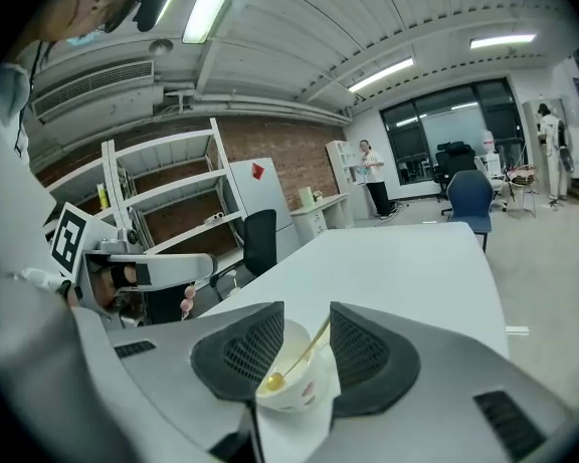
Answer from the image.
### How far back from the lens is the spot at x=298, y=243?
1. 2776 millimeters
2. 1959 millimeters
2

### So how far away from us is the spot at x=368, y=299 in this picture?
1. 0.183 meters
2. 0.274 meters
2

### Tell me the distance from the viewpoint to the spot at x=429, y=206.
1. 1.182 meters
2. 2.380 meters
2

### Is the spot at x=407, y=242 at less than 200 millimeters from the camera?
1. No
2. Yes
1

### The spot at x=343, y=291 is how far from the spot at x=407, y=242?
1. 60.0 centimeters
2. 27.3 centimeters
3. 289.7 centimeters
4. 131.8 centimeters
2

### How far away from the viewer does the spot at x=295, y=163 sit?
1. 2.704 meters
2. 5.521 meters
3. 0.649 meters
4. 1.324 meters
1

